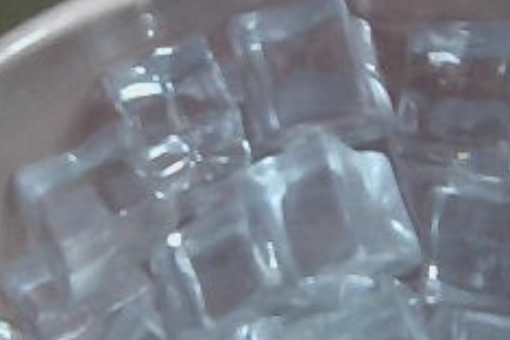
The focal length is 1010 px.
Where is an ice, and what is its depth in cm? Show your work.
Position in the image: (306, 55)
Edge pixels: (244, 87), (375, 63)
Size in pixels = sqrt((375 - 244)^2 + (87 - 63)^2) = 133 px
Actual size: about 2.3 cm
Depth = focal length * actual size / size in pixels = 1010 * 2.3 / 133 = 17.5 cm
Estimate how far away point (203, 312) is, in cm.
17.3
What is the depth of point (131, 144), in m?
0.17
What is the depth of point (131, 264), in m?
0.18
